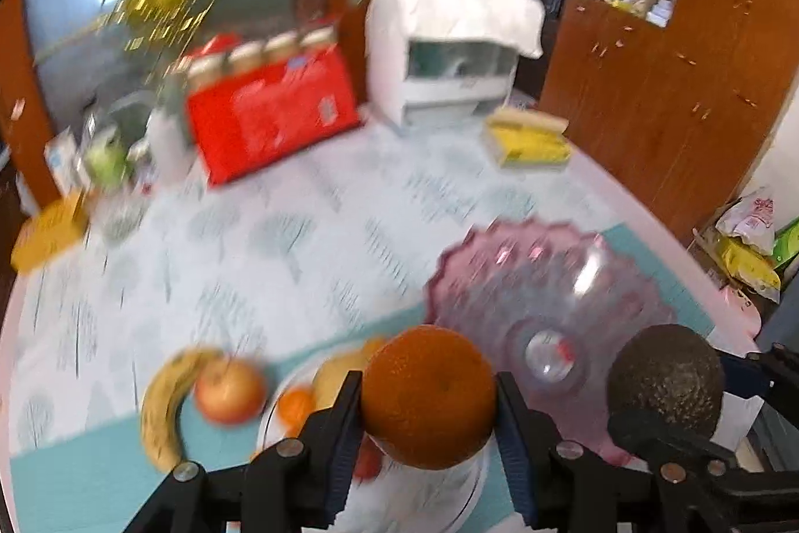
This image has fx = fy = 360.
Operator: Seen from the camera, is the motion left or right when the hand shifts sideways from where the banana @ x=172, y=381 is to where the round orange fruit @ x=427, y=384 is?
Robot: Right
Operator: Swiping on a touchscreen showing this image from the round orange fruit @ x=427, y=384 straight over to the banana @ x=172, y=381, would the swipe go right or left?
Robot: Left
